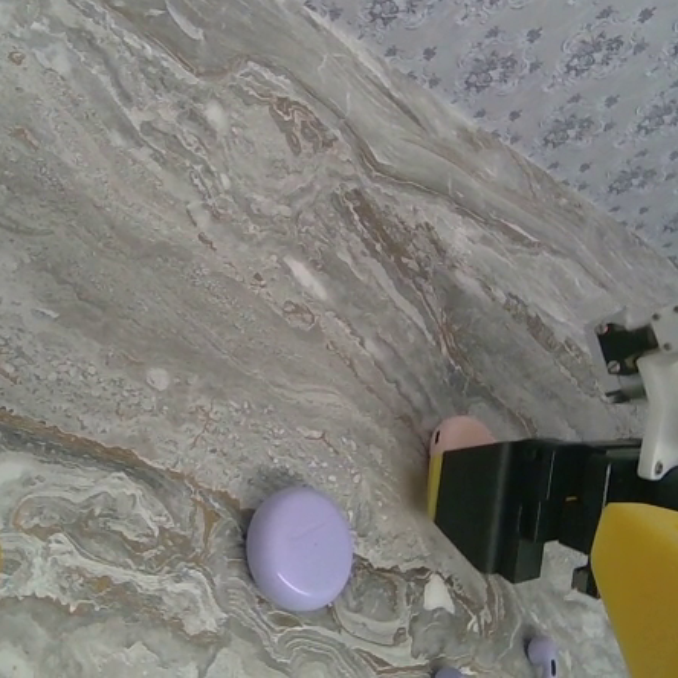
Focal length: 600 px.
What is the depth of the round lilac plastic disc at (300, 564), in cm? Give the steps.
Physical size ≈ 4.9 cm
Edge pixels: (300, 487), (300, 611)
Size in the image = 611 − 487 = 124 px
Distance = focal length × physical size ÷ size in the image = 600 × 4.9 ÷ 124 = 23.7 cm
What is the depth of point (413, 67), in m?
0.539
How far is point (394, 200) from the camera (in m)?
0.427
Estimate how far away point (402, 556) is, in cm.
30.0
